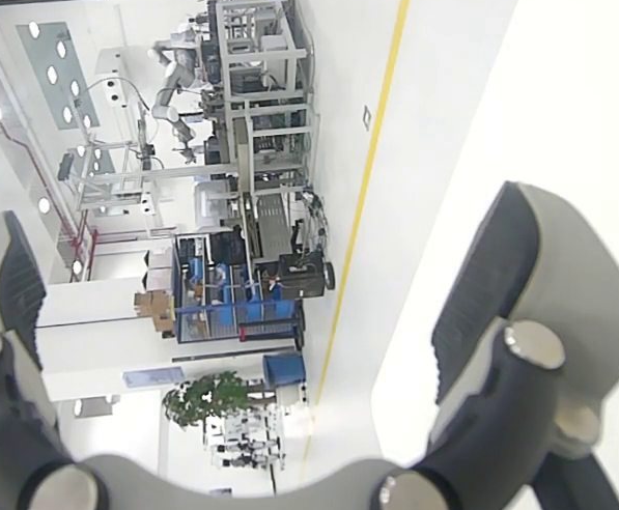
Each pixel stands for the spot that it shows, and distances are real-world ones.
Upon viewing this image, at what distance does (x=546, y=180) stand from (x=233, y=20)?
460.2 centimetres

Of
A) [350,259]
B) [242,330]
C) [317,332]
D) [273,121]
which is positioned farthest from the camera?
[242,330]

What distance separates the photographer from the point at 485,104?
420 mm

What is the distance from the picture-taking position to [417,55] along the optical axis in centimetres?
207.1

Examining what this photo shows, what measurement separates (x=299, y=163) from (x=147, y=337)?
3383 millimetres

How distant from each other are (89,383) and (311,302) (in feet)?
10.77

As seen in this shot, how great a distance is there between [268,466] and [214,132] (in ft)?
17.71

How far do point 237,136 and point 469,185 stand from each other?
4.16m

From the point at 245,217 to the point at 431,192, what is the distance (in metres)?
2.83

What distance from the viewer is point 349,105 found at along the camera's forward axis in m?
3.10

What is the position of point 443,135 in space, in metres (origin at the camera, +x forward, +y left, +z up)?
(1.966, -0.543, 0.518)

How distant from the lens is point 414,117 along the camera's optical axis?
220.2cm

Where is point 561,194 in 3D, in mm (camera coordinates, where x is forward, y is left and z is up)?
(348, -172, 47)

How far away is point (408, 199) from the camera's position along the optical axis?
2461mm

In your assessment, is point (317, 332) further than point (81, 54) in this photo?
No

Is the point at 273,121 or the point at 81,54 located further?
the point at 81,54

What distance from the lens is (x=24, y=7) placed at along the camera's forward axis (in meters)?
6.18

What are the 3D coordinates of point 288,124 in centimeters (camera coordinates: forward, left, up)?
(432.8, 22.3, 127.8)

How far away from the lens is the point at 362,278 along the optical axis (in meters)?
3.48

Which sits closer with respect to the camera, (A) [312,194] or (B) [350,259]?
(B) [350,259]

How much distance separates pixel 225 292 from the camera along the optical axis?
605.6 centimetres

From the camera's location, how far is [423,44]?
1.98m

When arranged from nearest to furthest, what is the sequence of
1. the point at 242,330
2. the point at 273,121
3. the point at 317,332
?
the point at 273,121, the point at 317,332, the point at 242,330
